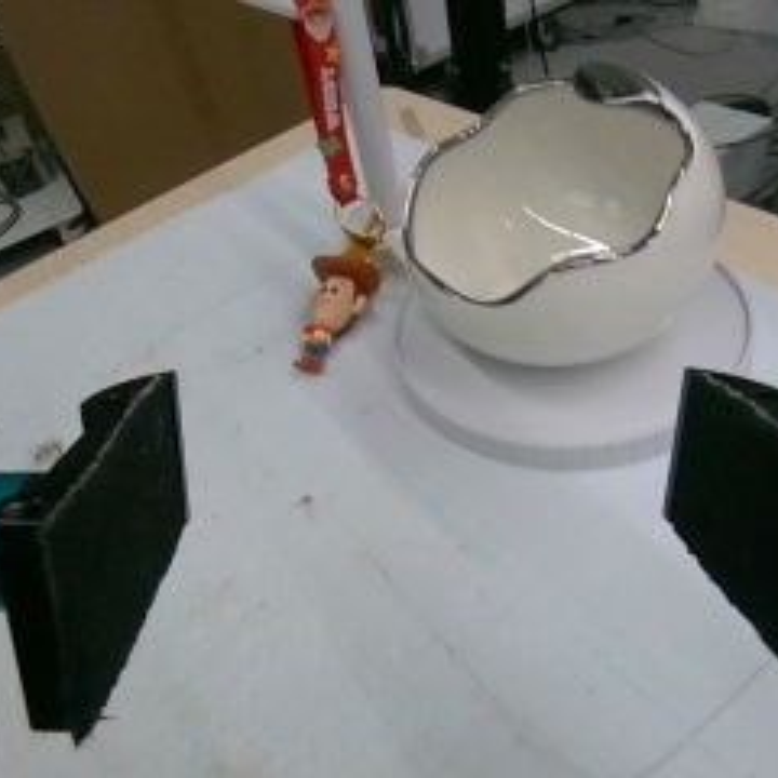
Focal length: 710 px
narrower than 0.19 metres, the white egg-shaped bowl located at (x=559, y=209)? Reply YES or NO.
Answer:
YES
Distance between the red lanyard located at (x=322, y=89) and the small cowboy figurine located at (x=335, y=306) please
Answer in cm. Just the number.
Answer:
11.4
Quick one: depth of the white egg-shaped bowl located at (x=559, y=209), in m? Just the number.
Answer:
0.348
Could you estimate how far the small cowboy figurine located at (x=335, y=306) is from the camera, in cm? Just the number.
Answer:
38.1
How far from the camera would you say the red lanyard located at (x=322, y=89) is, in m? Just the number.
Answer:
0.369
